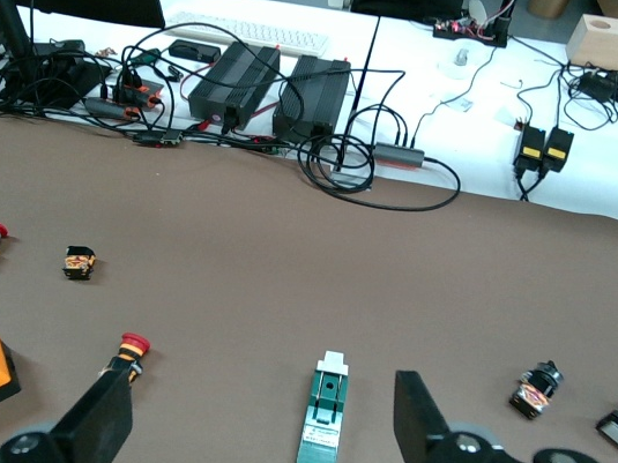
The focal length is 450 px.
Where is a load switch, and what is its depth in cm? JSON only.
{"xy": [322, 426], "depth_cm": 51.4}
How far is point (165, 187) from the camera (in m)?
0.801
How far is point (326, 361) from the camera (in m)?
0.549
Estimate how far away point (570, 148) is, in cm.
89.3
